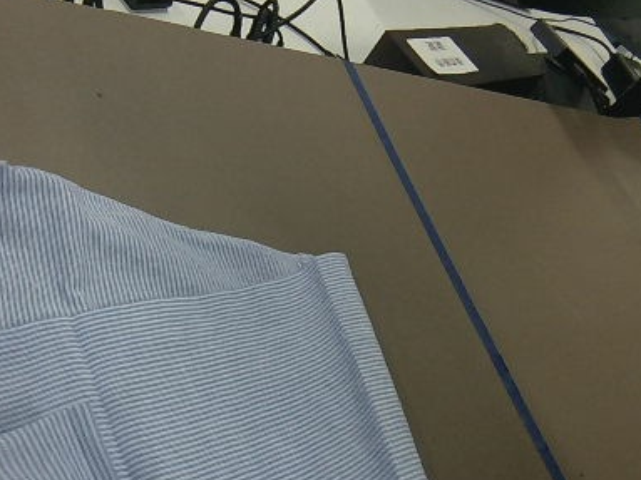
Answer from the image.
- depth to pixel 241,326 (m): 0.38
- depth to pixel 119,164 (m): 0.42
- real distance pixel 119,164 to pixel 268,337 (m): 0.12
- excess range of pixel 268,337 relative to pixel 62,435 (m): 0.09
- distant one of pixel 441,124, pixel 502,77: pixel 502,77
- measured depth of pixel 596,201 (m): 0.70
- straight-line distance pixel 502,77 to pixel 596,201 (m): 0.21
